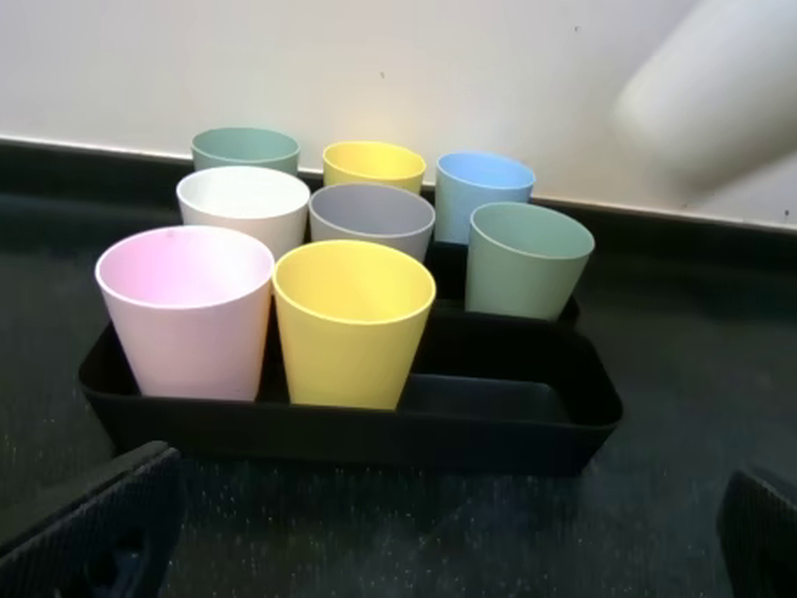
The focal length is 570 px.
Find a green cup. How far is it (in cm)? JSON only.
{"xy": [507, 285], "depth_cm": 33.3}
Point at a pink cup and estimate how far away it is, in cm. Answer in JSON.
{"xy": [184, 277], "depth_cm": 27.9}
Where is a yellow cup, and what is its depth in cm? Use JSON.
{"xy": [355, 287], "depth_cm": 29.7}
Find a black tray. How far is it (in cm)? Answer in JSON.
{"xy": [511, 404], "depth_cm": 33.3}
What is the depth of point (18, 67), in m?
0.424
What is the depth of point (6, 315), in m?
0.342
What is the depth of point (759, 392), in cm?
38.3
